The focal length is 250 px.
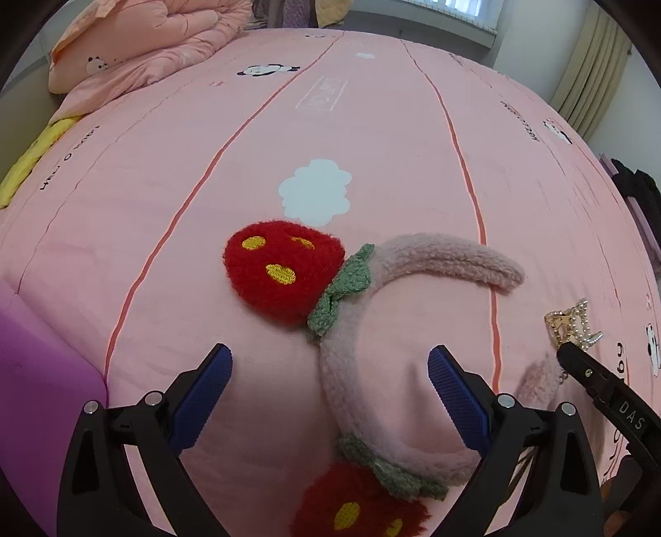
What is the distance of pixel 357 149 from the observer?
0.731 feet

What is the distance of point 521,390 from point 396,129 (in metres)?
0.28

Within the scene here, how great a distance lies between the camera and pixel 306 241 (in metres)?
0.13

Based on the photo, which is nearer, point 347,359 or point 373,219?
point 347,359

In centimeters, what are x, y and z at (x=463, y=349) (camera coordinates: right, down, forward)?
(8.1, 4.5, 13.6)

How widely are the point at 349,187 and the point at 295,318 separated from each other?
4.76 inches

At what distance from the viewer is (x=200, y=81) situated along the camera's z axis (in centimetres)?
34.9

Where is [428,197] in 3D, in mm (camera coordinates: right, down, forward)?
(82, -67, 196)

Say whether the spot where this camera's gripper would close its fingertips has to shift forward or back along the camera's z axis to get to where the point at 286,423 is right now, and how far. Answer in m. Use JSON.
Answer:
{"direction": "back", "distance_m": 0.019}

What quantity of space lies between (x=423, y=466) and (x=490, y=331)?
0.10 m

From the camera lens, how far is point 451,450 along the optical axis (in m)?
0.10

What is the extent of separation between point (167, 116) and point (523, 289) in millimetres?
494

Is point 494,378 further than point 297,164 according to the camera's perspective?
No

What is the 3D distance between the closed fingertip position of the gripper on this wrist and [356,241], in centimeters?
7.2

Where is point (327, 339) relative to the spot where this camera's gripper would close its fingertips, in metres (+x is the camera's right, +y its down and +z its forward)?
(-0.001, -0.007, -0.020)

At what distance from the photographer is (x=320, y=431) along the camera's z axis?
111 mm

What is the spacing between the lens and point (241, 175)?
197 millimetres

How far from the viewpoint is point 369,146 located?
0.747ft

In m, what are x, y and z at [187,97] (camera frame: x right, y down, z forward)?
(-0.252, -0.314, 0.306)

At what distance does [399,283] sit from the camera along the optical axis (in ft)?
0.51

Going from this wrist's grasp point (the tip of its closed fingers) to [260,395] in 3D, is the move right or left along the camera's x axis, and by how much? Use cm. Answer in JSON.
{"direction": "left", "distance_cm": 3.6}

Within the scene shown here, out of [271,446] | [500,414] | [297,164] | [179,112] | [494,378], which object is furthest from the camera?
[179,112]

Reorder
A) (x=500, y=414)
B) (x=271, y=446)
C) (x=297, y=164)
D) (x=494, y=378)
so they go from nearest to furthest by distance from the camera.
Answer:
(x=500, y=414)
(x=271, y=446)
(x=494, y=378)
(x=297, y=164)

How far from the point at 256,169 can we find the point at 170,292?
0.414 ft

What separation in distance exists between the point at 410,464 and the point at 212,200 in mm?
214

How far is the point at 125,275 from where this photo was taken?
14.4 cm

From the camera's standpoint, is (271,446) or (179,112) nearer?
(271,446)
